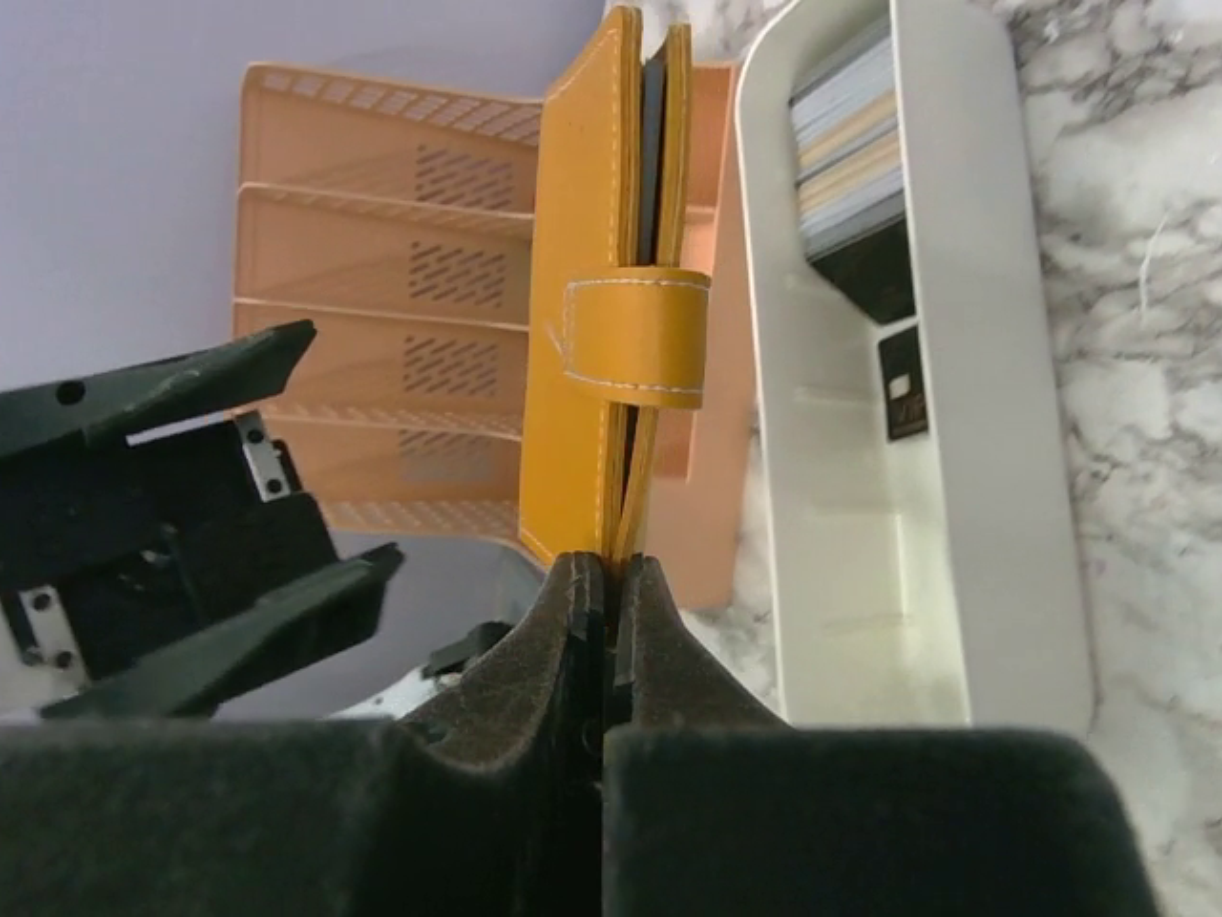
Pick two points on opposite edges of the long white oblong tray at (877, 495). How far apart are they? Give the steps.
Physical size ≈ 12.2 cm
Edge pixels: (759, 380), (1050, 358)
Size in the image = √((1050 - 759)² + (380 - 358)²) = 292 px
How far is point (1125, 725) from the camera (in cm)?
31.4
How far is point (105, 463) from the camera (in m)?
0.269
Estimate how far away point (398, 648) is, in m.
0.857
